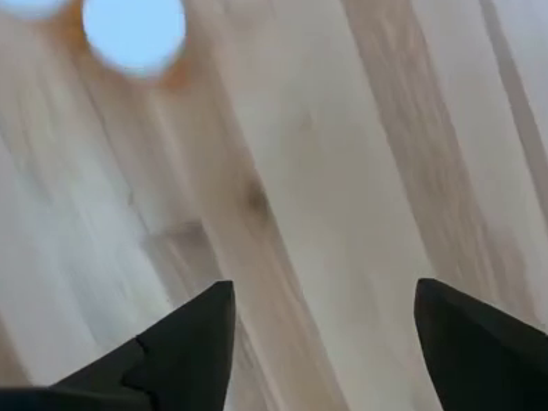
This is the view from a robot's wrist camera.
How far must the jaws travel forward to reach the level of the white cap at (133, 8), in millimeters? Digits only.
Answer:
126
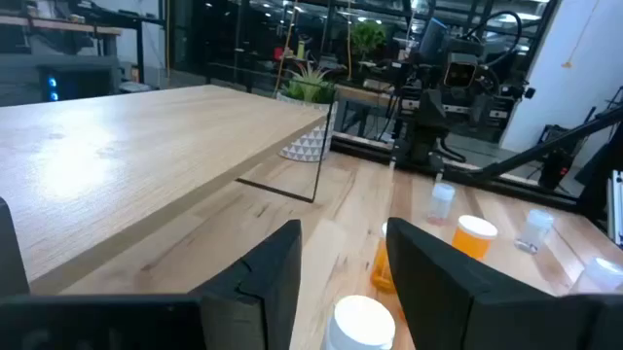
How far must the jaws travel forward to reach the level of the white cap at (474, 225), in millimeters? Digits only.
Answer:
246
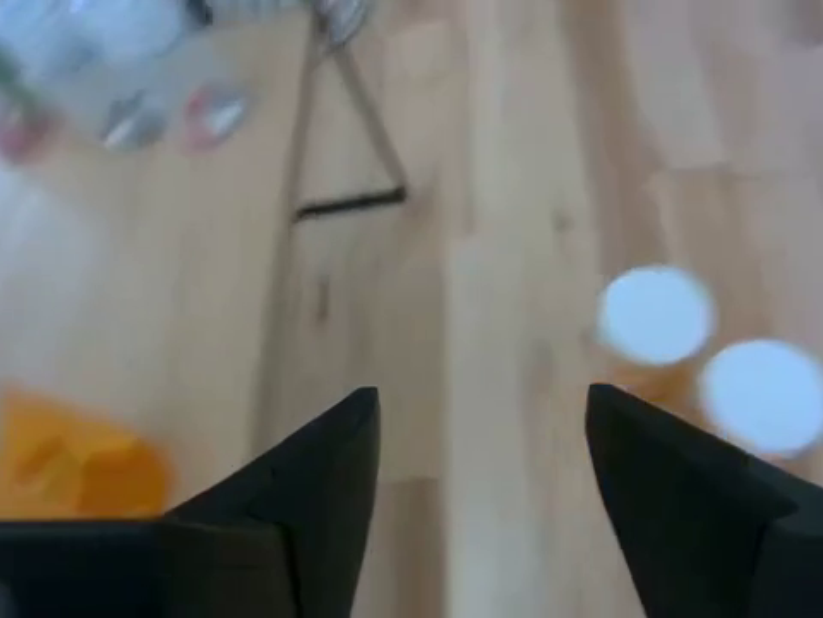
How far must the jaws travel forward to reach the level of the white cap at (765, 385), in millimeters? Digits only.
Answer:
95
